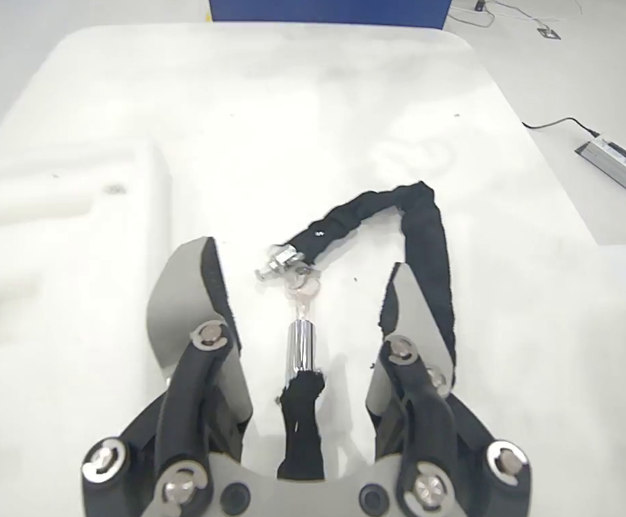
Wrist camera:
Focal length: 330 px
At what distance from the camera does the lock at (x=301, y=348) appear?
0.171 m

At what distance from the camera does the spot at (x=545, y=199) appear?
0.317 m

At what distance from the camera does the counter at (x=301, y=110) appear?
0.376 m

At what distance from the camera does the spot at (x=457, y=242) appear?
0.281 m

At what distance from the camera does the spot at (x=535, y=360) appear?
0.224 m

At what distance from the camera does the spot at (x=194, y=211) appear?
0.286 m

